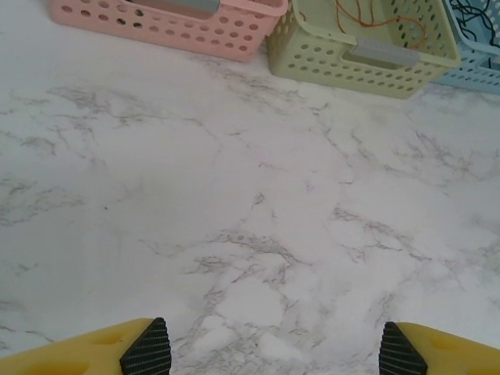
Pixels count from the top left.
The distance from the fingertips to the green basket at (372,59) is 15.8 inches.
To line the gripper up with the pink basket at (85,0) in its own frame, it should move 6.6 inches left and 2.7 inches up.
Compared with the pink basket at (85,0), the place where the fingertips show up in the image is lower.
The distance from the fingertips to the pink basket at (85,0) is 14.3 inches.
